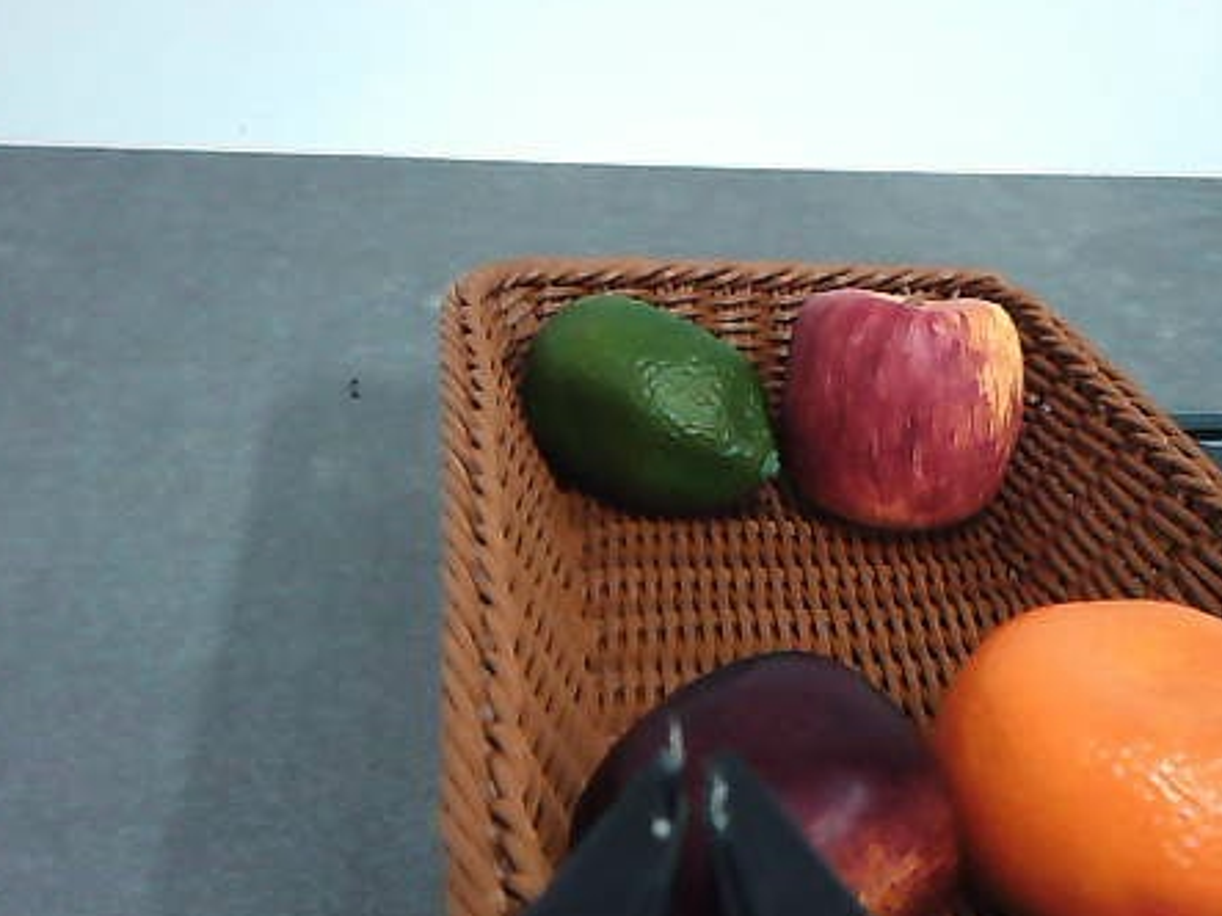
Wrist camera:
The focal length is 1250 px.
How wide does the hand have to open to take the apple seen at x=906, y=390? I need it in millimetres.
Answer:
66 millimeters
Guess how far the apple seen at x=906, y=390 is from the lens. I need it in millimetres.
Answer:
342 millimeters
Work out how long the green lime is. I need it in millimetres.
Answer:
80 millimeters
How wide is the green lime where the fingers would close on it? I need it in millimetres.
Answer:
56 millimeters
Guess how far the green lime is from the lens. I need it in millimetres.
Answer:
352 millimeters
